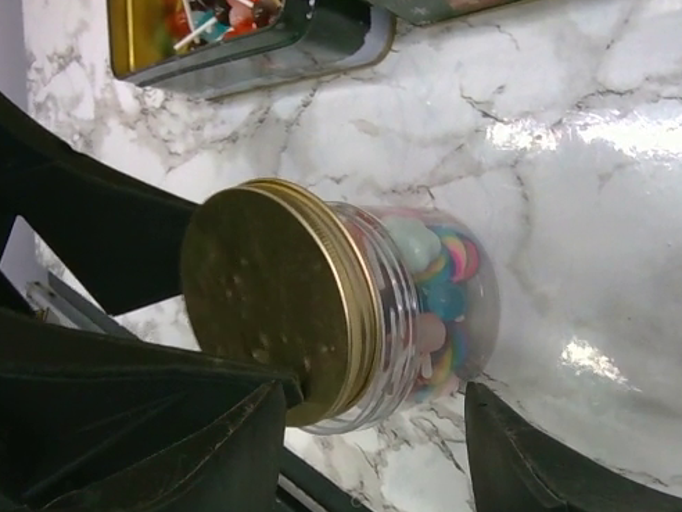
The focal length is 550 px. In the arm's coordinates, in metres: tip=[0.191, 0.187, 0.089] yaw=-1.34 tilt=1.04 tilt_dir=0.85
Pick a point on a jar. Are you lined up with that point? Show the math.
Jar: pixel (372, 301)
Where the gripper would land if lowered straight down: (524, 362)
Gap right in the image ≈ -0.010 m
Gap up in the image ≈ 0.026 m
Image right, in the arm's axes = (cos(yaw), sin(yaw)) = (cos(-1.34), sin(-1.34)) = (0.229, -0.973)
Image up, in the arm's axes = (-sin(yaw), cos(yaw)) = (0.973, 0.229)
Move = gap right · image right + gap up · image up = -0.010 · (0.229, -0.973) + 0.026 · (0.973, 0.229) = (0.023, 0.016) m
New position = tip + move = (0.191, 0.187) + (0.023, 0.016) = (0.214, 0.203) m
Distance to move = √(0.023² + 0.016²) = 0.028 m
Lined up (within 0.02 m)? 0.028 ≥ 0.02, so no
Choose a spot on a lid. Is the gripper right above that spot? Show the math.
Lid: pixel (279, 292)
Where the gripper would land if lowered straight down: (524, 362)
Gap right in the image ≈ -0.038 m
Gap up in the image ≈ 0.029 m
Image right, in the arm's axes = (cos(yaw), sin(yaw)) = (cos(-1.34), sin(-1.34)) = (0.229, -0.973)
Image up, in the arm's axes = (-sin(yaw), cos(yaw)) = (0.973, 0.229)
Move = gap right · image right + gap up · image up = -0.038 · (0.229, -0.973) + 0.029 · (0.973, 0.229) = (0.020, 0.044) m
New position = tip + move = (0.191, 0.187) + (0.020, 0.044) = (0.211, 0.231) m
Distance to move = √(0.020² + 0.044²) = 0.048 m
Lined up (within 0.02 m)? 0.048 ≥ 0.02, so no
